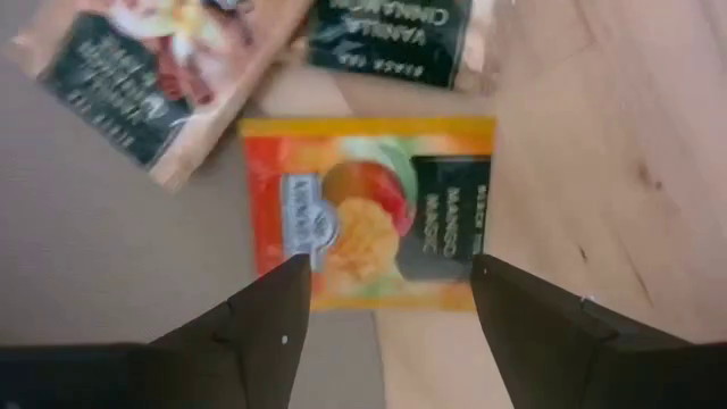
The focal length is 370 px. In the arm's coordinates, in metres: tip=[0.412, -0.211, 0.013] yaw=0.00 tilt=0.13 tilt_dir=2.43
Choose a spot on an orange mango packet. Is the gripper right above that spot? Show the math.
Orange mango packet: at (369, 214)
Spot straight below the gripper: (396, 254)
Error right in the picture ≈ -0.009 m
Error up in the picture ≈ 0.014 m
Picture right, in the arm's axes = (cos(yaw), sin(yaw)) = (cos(0.00), sin(0.00)) = (1.000, 0.000)
Picture up, in the arm's axes = (-sin(yaw), cos(yaw)) = (0.000, 1.000)
Move = error right · picture right + error up · picture up = -0.009 · (1.000, 0.000) + 0.014 · (0.000, 1.000) = (-0.009, 0.014) m
Target = tip + move = (0.412, -0.211) + (-0.009, 0.014) = (0.403, -0.197) m
Length of the move = √((-0.009)² + 0.014²) = 0.017 m
Lined up (within 0.02 m)? 0.017 < 0.02, so yes
